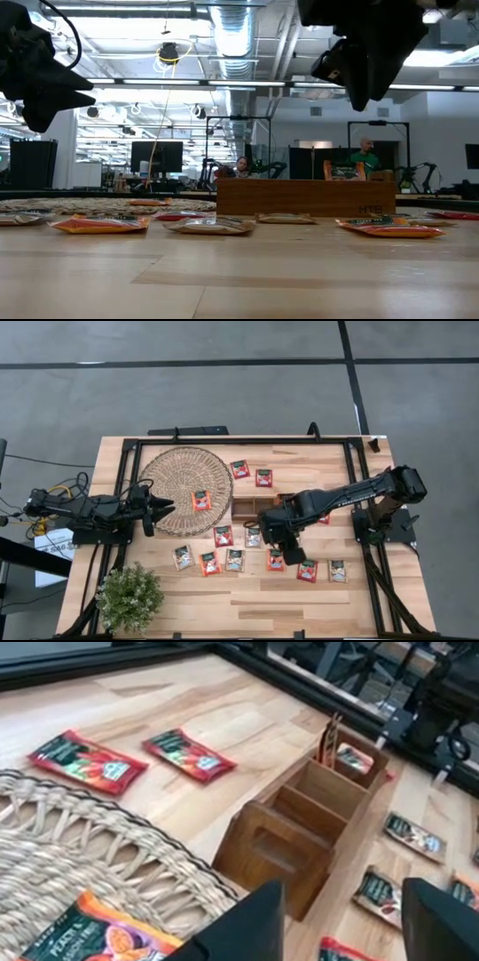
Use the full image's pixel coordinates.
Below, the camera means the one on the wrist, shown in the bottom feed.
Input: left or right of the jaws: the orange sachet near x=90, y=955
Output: left
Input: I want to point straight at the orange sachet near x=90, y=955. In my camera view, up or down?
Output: down
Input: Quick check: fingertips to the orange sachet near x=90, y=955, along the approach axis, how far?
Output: approximately 104 millimetres
